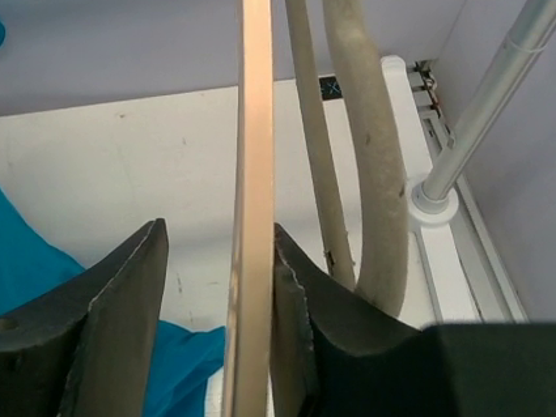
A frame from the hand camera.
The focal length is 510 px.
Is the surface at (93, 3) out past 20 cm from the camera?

Yes.

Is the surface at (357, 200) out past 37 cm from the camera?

Yes.

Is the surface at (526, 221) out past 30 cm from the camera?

Yes.

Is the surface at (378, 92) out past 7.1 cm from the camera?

Yes.

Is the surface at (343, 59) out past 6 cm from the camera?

Yes.

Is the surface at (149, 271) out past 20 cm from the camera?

No.

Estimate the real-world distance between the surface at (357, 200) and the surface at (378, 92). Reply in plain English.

It's about 45.2 cm.

